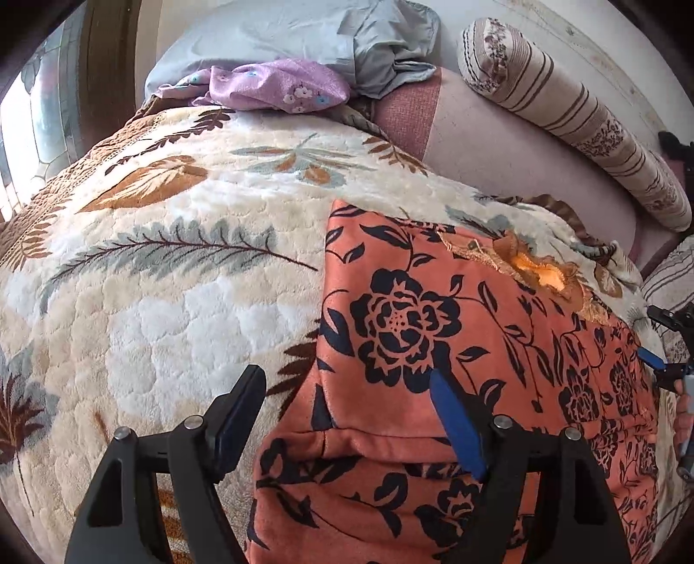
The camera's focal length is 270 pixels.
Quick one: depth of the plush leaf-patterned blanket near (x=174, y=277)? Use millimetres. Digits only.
155

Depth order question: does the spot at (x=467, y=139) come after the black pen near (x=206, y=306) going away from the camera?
not in frame

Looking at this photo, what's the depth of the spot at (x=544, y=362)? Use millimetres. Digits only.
155

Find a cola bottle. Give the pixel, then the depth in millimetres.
cola bottle not found

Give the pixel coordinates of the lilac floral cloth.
(x=277, y=87)

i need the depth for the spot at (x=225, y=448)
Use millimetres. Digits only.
69

